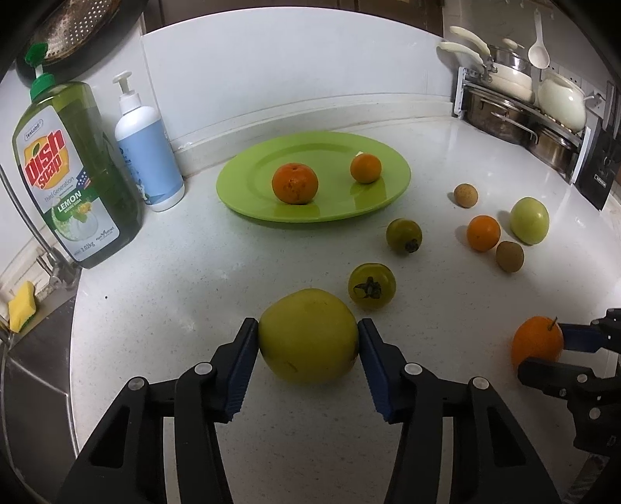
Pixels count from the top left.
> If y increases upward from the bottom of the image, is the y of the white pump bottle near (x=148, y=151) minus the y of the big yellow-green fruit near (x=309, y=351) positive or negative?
Positive.
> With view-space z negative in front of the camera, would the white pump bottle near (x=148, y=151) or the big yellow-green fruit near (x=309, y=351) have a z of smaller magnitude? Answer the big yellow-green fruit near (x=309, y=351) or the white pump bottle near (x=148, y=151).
The big yellow-green fruit.
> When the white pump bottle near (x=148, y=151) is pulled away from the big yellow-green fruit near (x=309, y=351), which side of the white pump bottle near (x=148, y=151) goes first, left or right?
Left.
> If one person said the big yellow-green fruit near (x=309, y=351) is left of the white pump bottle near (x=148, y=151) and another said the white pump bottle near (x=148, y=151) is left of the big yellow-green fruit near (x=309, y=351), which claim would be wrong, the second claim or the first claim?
The first claim.
